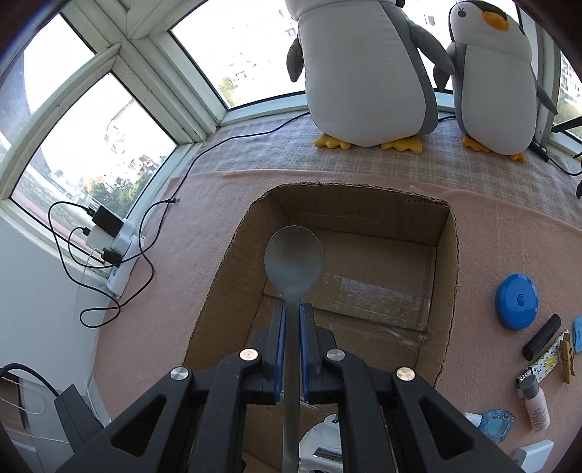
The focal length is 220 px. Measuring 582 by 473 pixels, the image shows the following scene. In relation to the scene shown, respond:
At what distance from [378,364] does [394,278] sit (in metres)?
0.07

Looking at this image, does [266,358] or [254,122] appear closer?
[266,358]

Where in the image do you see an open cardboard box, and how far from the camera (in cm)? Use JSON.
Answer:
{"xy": [445, 291], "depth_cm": 12.1}

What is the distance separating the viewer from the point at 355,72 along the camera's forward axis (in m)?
0.18

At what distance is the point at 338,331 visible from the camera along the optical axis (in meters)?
0.18

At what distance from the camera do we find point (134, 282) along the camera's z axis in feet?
1.13

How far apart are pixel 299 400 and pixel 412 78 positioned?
30.9cm

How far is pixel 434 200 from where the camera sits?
130 millimetres

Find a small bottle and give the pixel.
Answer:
(535, 404)

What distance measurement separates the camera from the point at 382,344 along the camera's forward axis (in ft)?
0.52

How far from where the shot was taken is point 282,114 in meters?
0.40

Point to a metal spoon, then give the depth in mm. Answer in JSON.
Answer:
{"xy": [294, 254], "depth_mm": 138}

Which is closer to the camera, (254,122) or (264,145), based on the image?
(264,145)

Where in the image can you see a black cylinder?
(542, 336)

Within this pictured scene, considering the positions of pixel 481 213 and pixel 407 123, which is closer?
pixel 481 213

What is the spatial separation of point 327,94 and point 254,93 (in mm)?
285

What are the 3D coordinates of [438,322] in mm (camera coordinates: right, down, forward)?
(96, 45, 121)

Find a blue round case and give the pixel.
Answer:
(516, 302)

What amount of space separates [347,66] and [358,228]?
0.18 metres

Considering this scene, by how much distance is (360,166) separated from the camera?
25.7cm

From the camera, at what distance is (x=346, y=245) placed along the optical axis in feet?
0.69

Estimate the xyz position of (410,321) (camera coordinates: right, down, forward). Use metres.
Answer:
(0.095, 0.055, 0.157)
